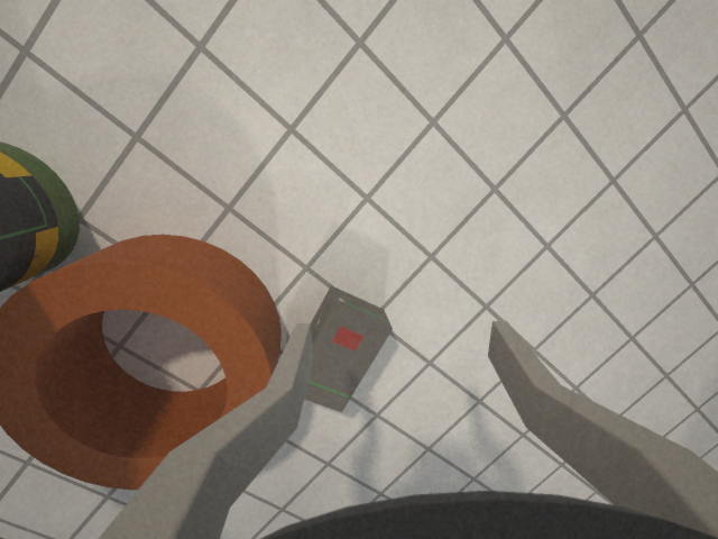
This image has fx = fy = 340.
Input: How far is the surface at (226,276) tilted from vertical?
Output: 0°
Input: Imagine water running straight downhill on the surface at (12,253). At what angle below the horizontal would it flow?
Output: 90°
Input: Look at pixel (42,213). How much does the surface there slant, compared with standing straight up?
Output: 0°
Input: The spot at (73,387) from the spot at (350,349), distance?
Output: 133 millimetres
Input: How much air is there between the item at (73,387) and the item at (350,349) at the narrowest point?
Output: 7 millimetres
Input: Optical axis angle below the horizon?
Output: 70°
